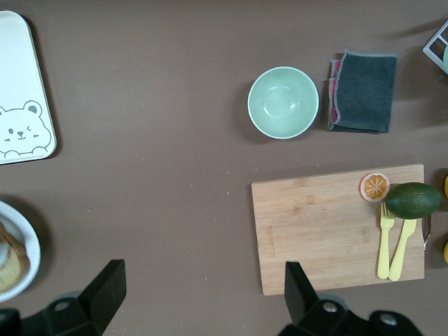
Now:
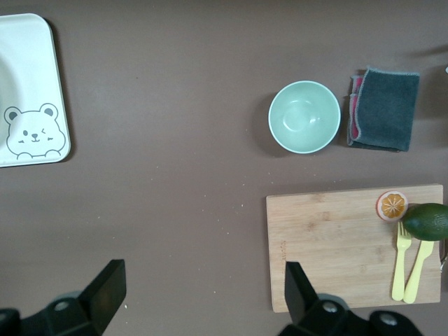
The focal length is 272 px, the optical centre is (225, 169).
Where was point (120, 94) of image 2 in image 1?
[102, 88]
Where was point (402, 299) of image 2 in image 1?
[388, 277]
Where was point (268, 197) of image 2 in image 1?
[253, 184]
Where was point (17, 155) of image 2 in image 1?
[4, 153]
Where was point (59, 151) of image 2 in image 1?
[45, 148]
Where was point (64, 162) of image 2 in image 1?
[51, 158]
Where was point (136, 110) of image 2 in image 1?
[118, 104]
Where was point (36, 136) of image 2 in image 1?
[21, 133]
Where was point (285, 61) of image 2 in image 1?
[264, 48]
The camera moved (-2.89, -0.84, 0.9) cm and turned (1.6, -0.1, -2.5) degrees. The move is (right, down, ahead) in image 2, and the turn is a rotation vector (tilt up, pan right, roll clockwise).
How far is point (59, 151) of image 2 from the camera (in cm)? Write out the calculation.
Same point in image 1: (45, 148)
Lens distortion: small
Corrected for the turn = (45, 148) rotated by (-1.6, 0.1, 2.5) degrees = (47, 148)
Parallax in x = 47 - 59 = -12 px
Pixels from centre = 47 - 225 = -178 px
Depth = (focal length · move right - pixels from centre · move ahead) / parallax = (272 · (-2.89) - (-178) · 0.9) / (-12) = (-786.08 - (-160.2)) / (-12) = -625.88 / (-12) = 52.2 cm
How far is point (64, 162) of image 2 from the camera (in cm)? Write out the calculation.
Same point in image 1: (51, 158)
Lens distortion: small
Corrected for the turn = (51, 158) rotated by (-1.6, 0.1, 2.5) degrees = (52, 158)
Parallax in x = 52 - 64 = -12 px
Pixels from centre = 52 - 225 = -173 px
Depth = (focal length · move right - pixels from centre · move ahead) / parallax = (272 · (-2.89) - (-173) · 0.9) / (-12) = (-786.08 - (-155.7)) / (-12) = -630.38 / (-12) = 52.5 cm
